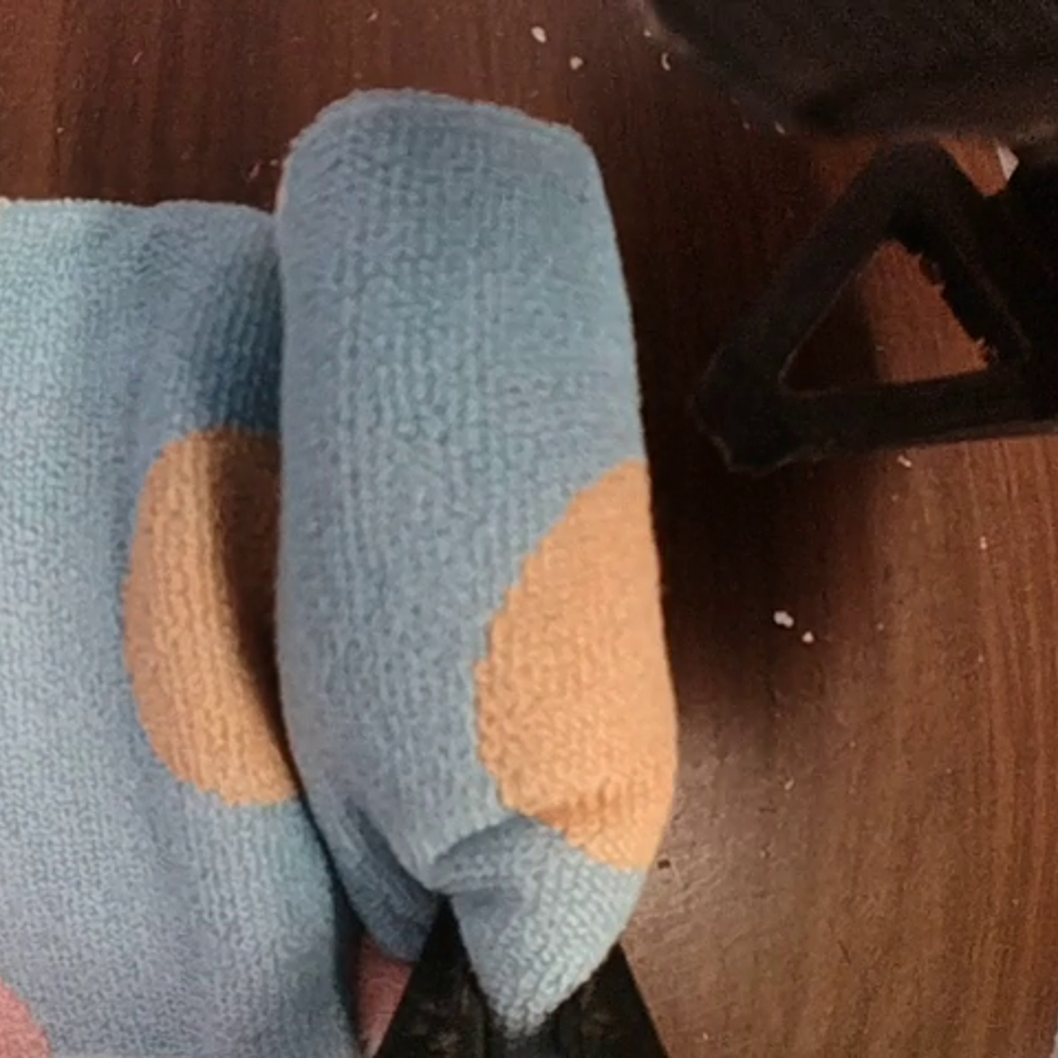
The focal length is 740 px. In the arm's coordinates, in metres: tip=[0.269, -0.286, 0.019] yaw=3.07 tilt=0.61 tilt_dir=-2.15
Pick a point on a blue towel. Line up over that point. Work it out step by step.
Blue towel: at (71, 843)
Where the gripper would land: (488, 897)
Offset right in the picture: about -0.059 m
Offset up in the picture: about 0.015 m
Picture right, in the arm's axes = (cos(yaw), sin(yaw)) = (cos(3.07), sin(3.07)) = (-0.997, 0.072)
Picture up, in the arm's axes = (-sin(yaw), cos(yaw)) = (-0.072, -0.997)
Move = offset right * picture right + offset up * picture up = -0.059 * (-0.997, 0.072) + 0.015 * (-0.072, -0.997) = (0.058, -0.019) m
Target = tip + move = (0.269, -0.286) + (0.058, -0.019) = (0.327, -0.305) m
Length of the move = sqrt(0.058^2 + (-0.019)^2) = 0.061 m
Lined up to begin with (within 0.02 m)? 0.061 >= 0.02, so no
